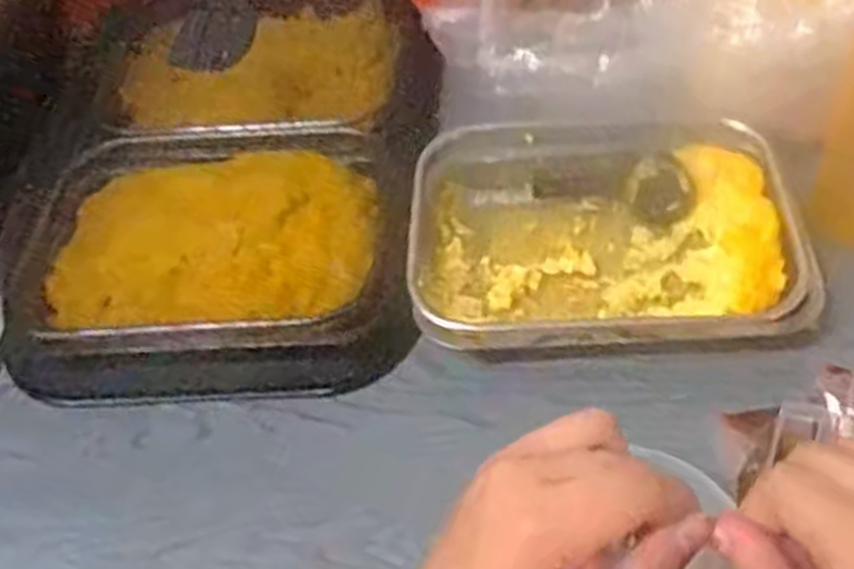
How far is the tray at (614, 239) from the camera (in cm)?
74.3
